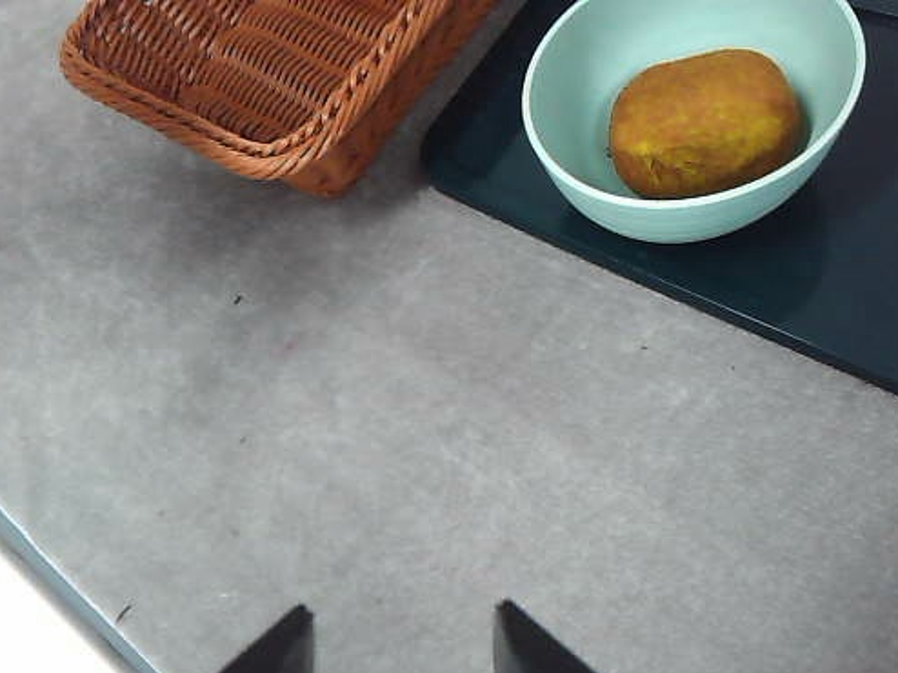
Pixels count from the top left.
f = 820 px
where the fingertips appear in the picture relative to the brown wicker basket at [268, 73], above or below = below
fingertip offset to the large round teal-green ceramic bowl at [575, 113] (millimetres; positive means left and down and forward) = (-75, -73, +273)
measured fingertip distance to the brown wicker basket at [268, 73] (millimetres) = 405
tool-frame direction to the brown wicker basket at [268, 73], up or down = up
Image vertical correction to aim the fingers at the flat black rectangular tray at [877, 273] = up
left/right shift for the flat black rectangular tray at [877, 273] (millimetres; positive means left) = -180
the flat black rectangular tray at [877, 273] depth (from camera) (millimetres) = 312
